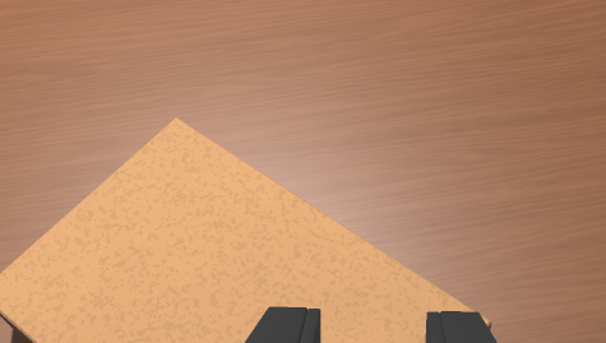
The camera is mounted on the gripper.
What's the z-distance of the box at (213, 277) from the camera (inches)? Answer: 11.9 in.
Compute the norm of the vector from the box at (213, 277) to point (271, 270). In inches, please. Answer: 0.8 in.
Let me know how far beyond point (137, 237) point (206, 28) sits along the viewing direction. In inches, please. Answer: 4.2 in.
